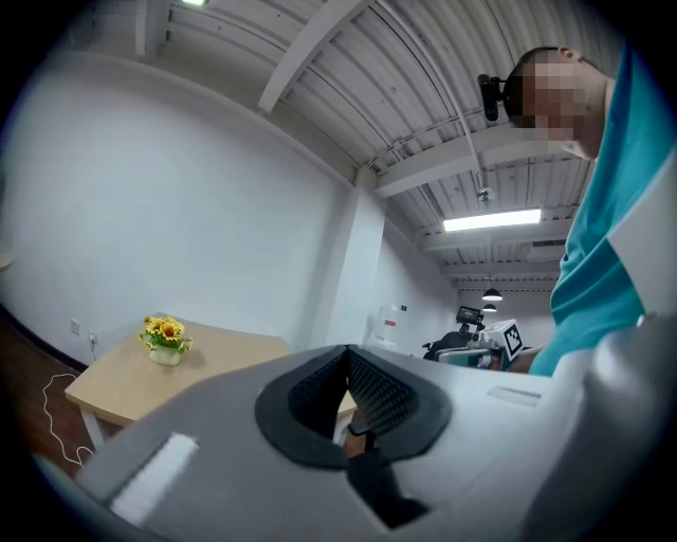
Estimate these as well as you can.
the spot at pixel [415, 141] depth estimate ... 1.35 m
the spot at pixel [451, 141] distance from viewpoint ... 1.18 m
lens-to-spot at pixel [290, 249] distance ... 1.39 m
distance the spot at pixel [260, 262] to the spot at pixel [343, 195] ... 1.24 m
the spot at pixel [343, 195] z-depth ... 1.82 m
